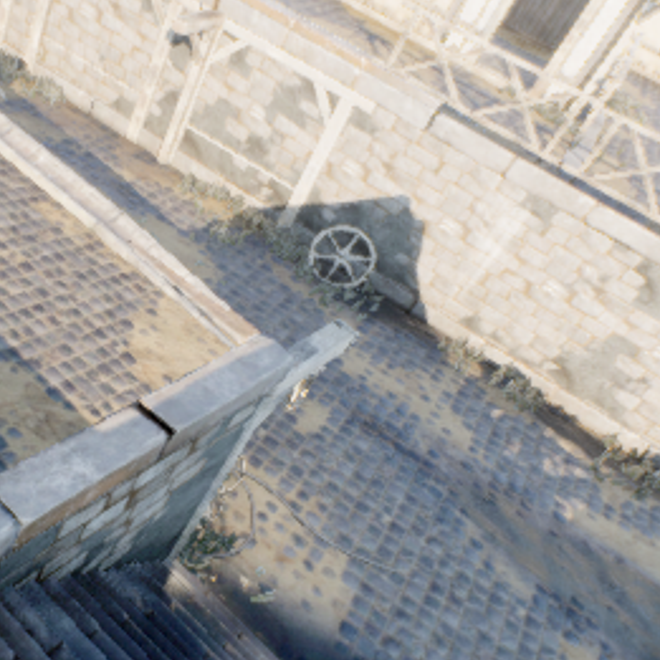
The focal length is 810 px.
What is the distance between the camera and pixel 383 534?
10.7 m

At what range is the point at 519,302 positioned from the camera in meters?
15.1

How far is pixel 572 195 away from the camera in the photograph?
14.1 meters

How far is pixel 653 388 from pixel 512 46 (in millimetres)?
9839

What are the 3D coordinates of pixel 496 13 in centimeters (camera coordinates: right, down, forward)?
(289, -585, 1686)

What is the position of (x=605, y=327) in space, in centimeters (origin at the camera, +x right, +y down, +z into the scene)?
(436, 5, 1485)

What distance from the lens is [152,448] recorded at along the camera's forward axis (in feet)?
17.5

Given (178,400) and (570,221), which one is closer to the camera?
(178,400)

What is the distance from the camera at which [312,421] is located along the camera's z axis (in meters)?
11.9

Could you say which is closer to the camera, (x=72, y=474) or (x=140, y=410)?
(x=72, y=474)

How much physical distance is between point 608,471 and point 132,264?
32.4 feet

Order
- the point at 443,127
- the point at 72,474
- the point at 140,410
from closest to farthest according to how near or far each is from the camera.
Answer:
the point at 72,474, the point at 140,410, the point at 443,127

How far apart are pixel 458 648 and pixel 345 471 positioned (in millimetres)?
2696

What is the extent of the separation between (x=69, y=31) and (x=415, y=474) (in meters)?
10.9

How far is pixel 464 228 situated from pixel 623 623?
22.1 ft

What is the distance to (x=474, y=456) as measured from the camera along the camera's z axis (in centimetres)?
1313

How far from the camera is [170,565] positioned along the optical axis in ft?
26.9

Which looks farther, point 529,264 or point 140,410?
point 529,264

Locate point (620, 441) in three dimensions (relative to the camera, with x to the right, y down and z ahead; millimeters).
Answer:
(4833, 2029, 15408)

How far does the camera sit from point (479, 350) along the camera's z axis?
15.4 m

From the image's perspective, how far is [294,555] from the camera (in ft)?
31.8

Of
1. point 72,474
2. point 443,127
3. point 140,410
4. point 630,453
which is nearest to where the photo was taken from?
point 72,474

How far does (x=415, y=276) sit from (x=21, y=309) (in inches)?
414
